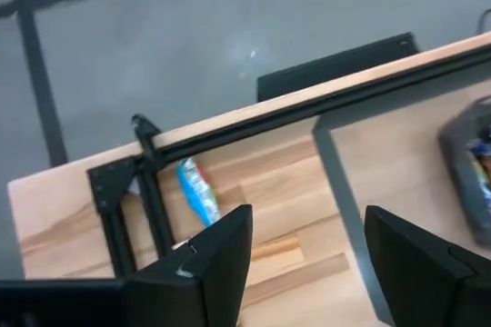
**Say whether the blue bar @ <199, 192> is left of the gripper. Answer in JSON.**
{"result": true}

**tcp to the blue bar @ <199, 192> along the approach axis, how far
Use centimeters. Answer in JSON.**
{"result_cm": 23.9}

